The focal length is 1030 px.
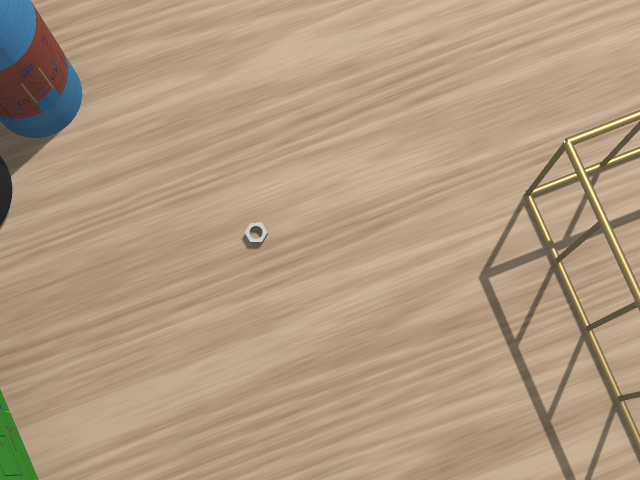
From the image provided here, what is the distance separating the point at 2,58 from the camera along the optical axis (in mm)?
565

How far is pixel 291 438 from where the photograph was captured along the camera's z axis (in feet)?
2.122

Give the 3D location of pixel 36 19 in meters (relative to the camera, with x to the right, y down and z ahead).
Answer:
(-0.161, -0.125, 0.584)

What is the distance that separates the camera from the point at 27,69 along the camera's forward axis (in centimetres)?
59.4

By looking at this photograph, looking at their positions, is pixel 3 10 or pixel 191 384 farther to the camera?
pixel 191 384

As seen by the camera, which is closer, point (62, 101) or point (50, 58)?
point (50, 58)

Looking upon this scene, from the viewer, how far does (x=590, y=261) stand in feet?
2.199

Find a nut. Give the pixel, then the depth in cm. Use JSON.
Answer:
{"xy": [251, 228], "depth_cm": 67.0}

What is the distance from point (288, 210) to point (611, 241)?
0.218m

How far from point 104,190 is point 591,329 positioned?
327mm

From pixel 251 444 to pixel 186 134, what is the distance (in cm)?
20.8

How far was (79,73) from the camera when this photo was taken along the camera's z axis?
69.8cm

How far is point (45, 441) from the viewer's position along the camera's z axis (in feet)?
2.122

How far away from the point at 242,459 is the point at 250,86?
0.246 m

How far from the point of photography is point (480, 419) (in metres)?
0.649

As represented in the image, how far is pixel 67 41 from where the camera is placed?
27.67 inches

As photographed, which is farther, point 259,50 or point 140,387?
point 259,50

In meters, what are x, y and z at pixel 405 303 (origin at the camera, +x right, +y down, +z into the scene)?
(0.055, 0.041, 0.665)
